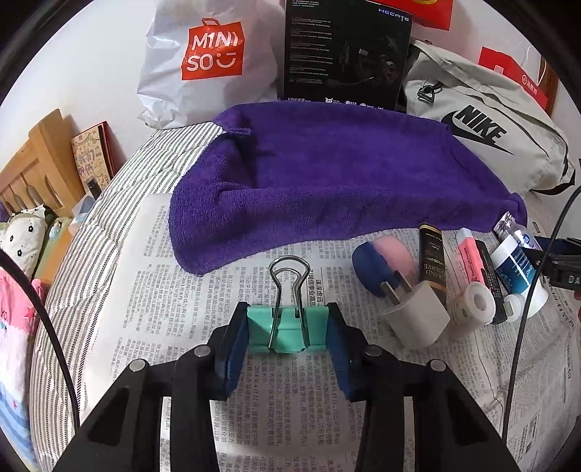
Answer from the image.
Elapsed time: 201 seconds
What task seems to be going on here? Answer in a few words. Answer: Gripping a small teal object
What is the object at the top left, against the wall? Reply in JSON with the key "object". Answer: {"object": "white plastic bag"}
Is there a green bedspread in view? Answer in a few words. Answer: No, there isn't.
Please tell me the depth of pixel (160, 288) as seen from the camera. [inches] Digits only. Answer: 5.2
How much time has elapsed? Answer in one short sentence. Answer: The elapsed time is 201 seconds.
